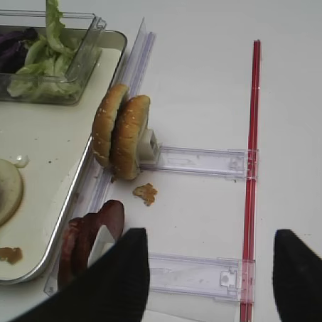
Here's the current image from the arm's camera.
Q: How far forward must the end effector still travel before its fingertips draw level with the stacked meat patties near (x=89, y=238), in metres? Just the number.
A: 0.137
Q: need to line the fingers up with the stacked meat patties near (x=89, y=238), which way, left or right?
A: left
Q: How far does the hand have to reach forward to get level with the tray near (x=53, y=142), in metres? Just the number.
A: 0.288
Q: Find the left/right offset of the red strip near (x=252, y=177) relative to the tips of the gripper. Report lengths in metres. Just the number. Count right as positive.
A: +0.046
